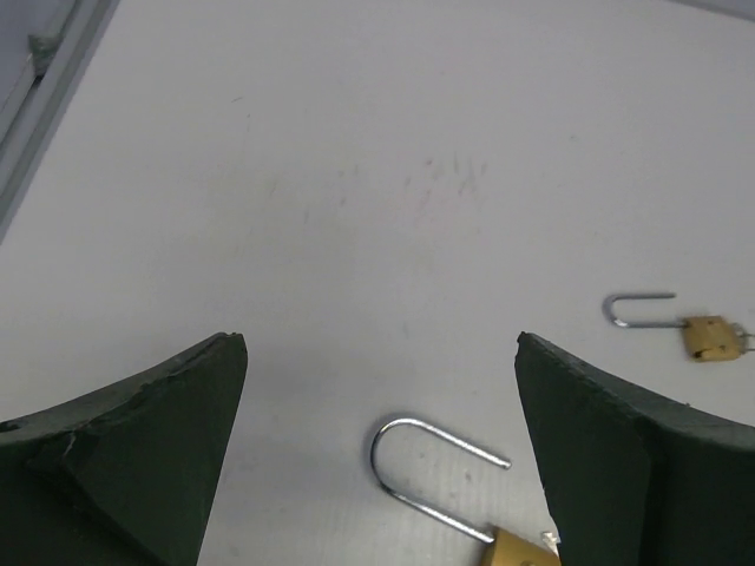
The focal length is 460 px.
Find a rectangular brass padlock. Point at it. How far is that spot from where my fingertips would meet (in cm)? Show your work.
Where the fingertips would meet: at (378, 343), depth ≈ 14.9 cm
Rectangular brass padlock: at (711, 339), depth ≈ 29.5 cm
Forward = object depth − fingertip depth = 29.5 − 14.9 = 14.6 cm
Right of the fingertips ≈ 21.5 cm
Down from the fingertips ≈ 1.5 cm
Total distance = √(forward² + right² + down²) = √(14.6² + 21.5² + 1.5²) = 26.0 cm
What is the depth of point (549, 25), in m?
0.39
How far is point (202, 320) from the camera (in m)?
0.27
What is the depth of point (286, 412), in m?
0.26
